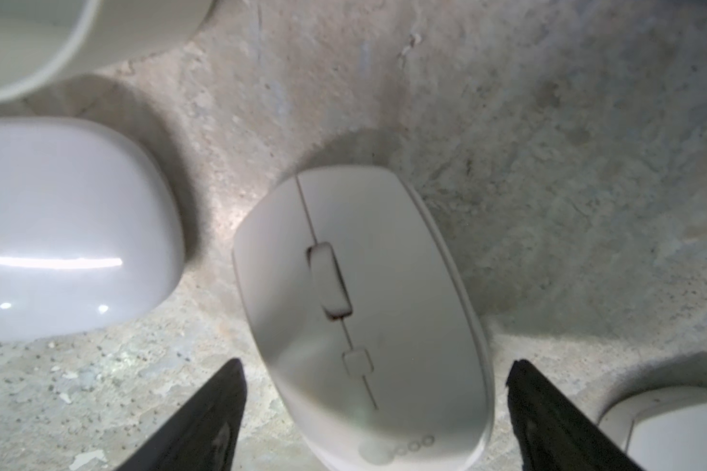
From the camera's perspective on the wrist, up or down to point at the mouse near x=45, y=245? Shift up, then it points at the mouse near x=45, y=245.
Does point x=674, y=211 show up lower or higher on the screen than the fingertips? Point x=674, y=211 is higher in the photo.
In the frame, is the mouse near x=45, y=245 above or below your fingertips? In the frame, the mouse near x=45, y=245 is above the fingertips.
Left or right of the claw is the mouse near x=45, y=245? Left, no doubt.
